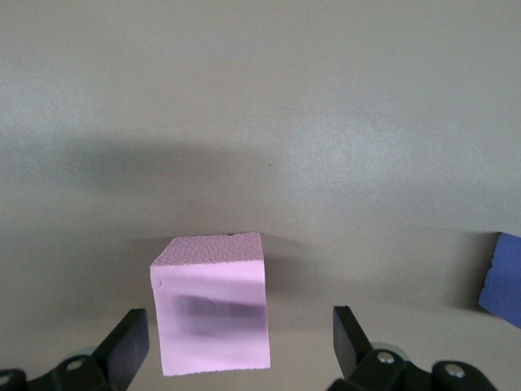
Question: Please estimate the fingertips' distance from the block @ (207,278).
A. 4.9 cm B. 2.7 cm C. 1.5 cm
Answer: B.

